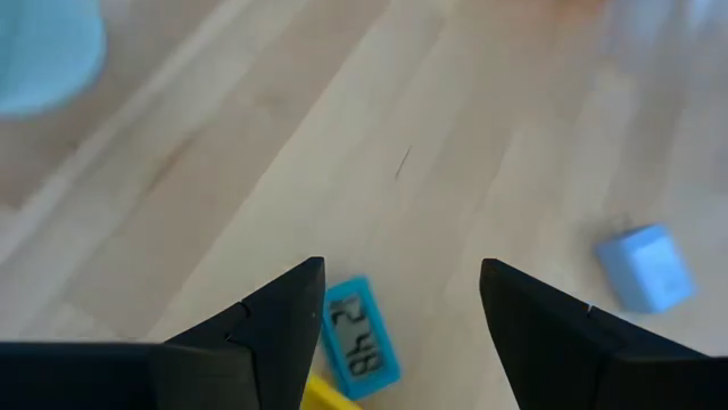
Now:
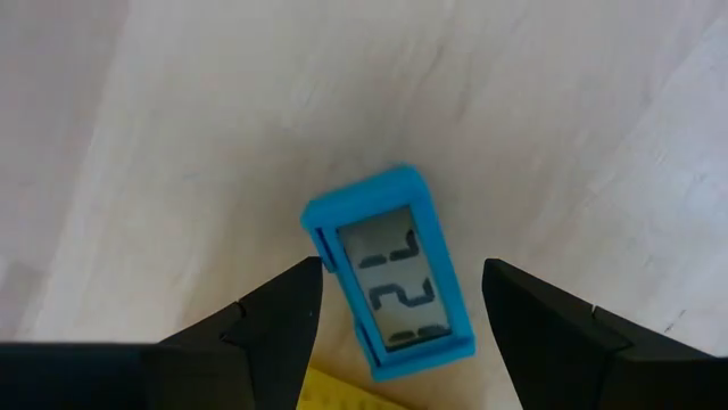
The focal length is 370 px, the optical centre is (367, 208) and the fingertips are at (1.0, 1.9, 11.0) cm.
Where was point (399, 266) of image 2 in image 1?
[355, 327]
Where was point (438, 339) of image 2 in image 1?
[378, 370]
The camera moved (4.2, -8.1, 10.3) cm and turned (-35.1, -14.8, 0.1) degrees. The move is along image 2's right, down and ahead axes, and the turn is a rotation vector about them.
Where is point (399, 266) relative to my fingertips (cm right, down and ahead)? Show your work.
In image 1: (355, 327)
Lens distortion: small
Without the rotation = (355, 327) rotated by (35.1, 14.8, -0.1) degrees = (455, 92)
Parallax in y = 92 - 266 = -174 px
Pixels from centre = 92 - 208 = -116 px
Depth = (focal length · move down - pixels from centre · move ahead) / parallax = (370 · (-8.1) - (-116) · 10.3) / (-174) = (-2997 - (-1194.8)) / (-174) = -1802.2 / (-174) = 10.4 cm
Right of the camera = (x - centre x) · depth / focal length = (399 - 367) · 10.4 / 370 = 0.9 cm
Down from the camera = (y - centre y) · depth / focal length = (266 - 208) · 10.4 / 370 = 1.6 cm
Offset = (right, down, depth) - fingertips = (0.9, 1.6, 10.4) - (1.0, 1.9, 11.0) = (-0.1, -0.3, -0.6) cm
Between the fingers? yes
